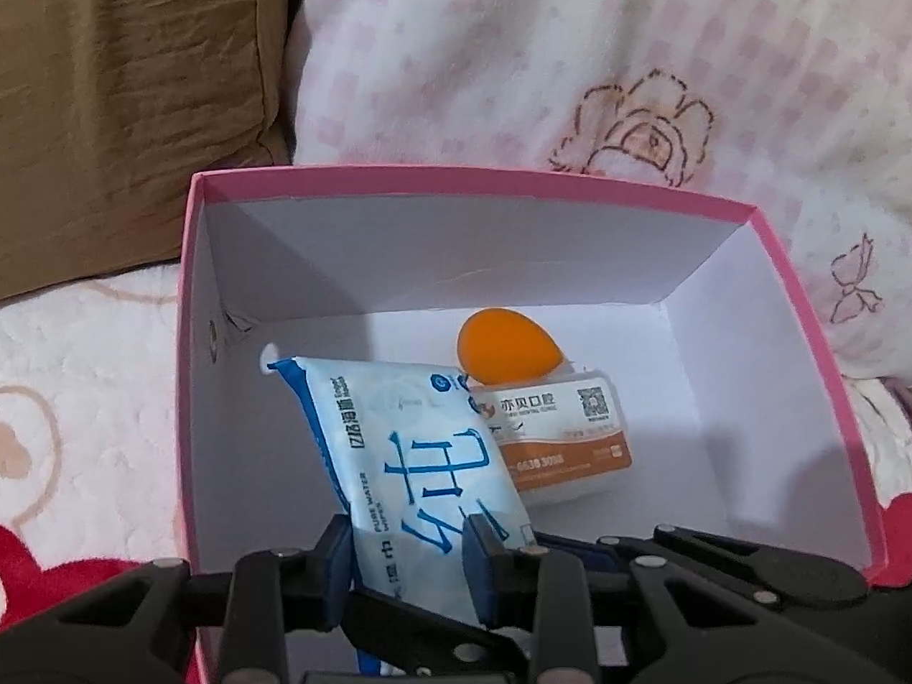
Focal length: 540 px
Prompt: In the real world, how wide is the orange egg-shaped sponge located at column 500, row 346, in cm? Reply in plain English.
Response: To grasp the orange egg-shaped sponge located at column 500, row 346, the gripper must open about 4.8 cm.

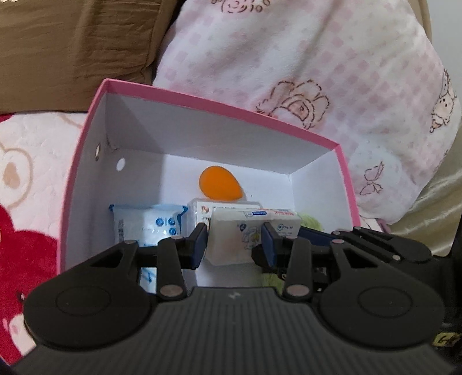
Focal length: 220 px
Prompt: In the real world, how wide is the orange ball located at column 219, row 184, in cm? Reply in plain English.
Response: To grasp the orange ball located at column 219, row 184, the gripper must open about 4.7 cm.

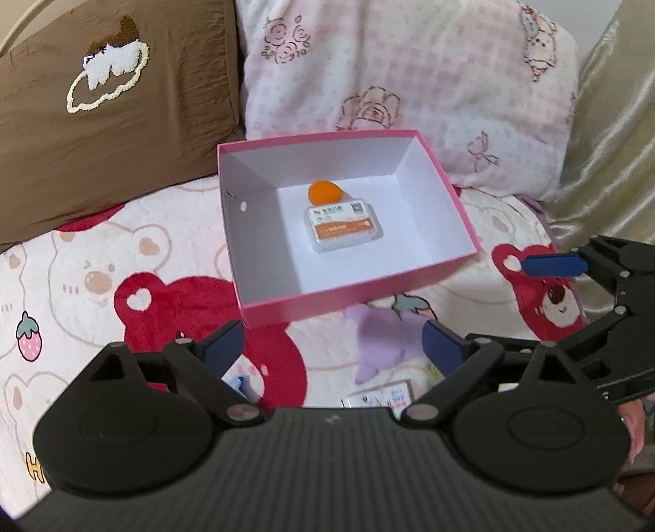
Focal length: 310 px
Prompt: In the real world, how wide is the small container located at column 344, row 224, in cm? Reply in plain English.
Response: To grasp the small container located at column 344, row 224, the gripper must open about 6.3 cm.

